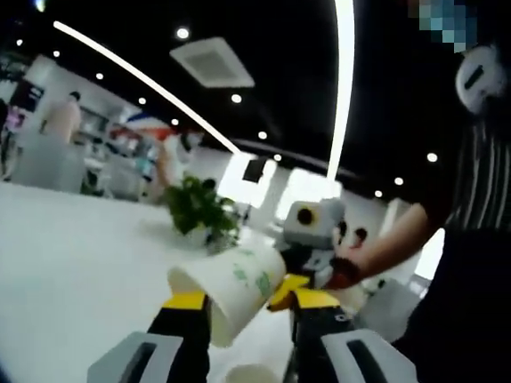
1. A curtain is raised over the photo from its bottom edge. Which of the potted plant or the paper cup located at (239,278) gets covered first?
The paper cup
2. Counting pixel rows from the top of the image, which of the paper cup or the potted plant has the lower row index?
The potted plant
3. Towing the potted plant and the paper cup away from the lens together, is the paper cup the trailing one?
Yes
4. If a background remover erased everything farther away than the nearer of the potted plant and the paper cup, would the potted plant be erased?
Yes
